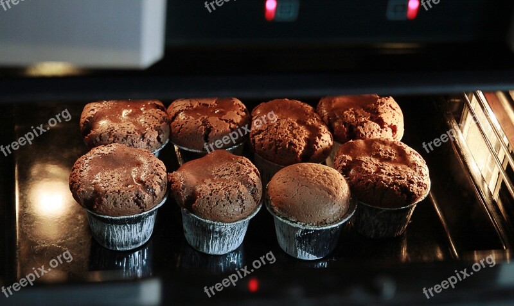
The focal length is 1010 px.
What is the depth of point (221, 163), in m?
0.844
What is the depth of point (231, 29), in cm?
56.5
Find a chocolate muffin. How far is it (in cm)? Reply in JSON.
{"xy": [118, 181], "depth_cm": 82.4}
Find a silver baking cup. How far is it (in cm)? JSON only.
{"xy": [308, 235], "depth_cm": 83.7}
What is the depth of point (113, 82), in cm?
56.1
